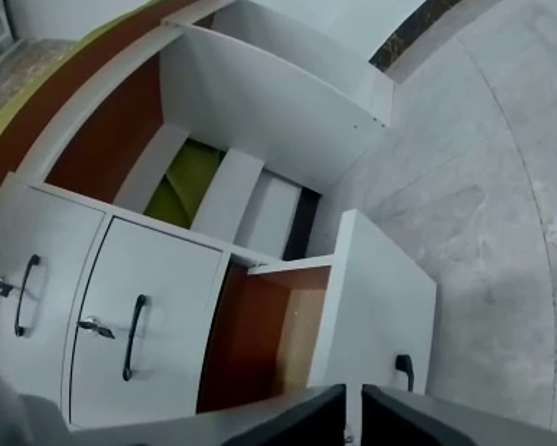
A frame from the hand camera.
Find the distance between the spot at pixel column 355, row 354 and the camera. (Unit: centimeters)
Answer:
Around 11.3 cm.
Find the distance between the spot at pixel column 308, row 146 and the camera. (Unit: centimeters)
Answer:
Around 78.4 cm.
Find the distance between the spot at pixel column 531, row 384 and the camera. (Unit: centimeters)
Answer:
Around 6.9 cm.
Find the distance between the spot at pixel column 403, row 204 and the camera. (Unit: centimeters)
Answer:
Around 39.5 cm.
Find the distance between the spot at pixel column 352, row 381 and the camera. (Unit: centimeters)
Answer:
Around 11.1 cm.
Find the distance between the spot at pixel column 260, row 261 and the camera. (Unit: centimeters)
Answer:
Around 34.9 cm.
